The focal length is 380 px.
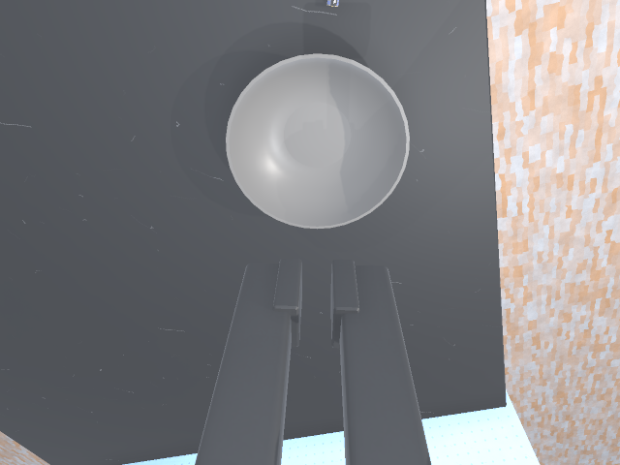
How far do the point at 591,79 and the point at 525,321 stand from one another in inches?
44.36

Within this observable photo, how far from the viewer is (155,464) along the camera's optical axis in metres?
0.79

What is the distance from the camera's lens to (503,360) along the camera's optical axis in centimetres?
59.5

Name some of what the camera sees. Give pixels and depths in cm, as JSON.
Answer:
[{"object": "bowl", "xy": [317, 140], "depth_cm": 39.0}]

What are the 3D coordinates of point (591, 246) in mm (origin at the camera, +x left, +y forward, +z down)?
(-1179, 1573, 59)

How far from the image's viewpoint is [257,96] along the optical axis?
13.52 inches

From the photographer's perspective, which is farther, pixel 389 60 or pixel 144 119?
pixel 144 119

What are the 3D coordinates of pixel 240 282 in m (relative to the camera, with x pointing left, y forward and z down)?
(0.094, 0.509, 0.068)

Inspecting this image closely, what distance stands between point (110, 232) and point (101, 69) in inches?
7.72

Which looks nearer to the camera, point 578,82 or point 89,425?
point 89,425

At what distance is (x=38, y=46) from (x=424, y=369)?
646 mm

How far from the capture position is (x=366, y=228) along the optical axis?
1.496 ft

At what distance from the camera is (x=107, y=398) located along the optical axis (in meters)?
0.67

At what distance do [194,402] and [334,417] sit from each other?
0.26 meters

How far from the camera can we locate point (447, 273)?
0.49 m

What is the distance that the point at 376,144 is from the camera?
381 mm

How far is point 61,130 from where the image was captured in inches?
15.44
